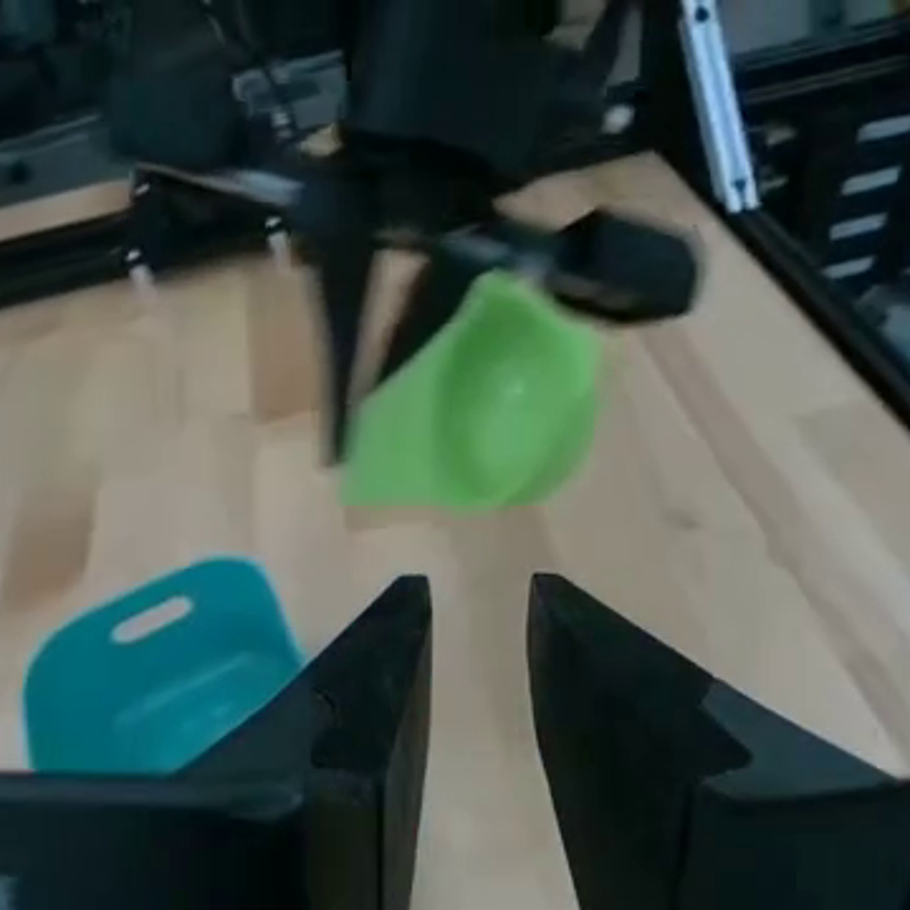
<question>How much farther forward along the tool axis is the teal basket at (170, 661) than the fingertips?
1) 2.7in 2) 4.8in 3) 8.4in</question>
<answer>3</answer>
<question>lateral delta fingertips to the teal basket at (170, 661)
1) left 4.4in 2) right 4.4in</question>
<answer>1</answer>
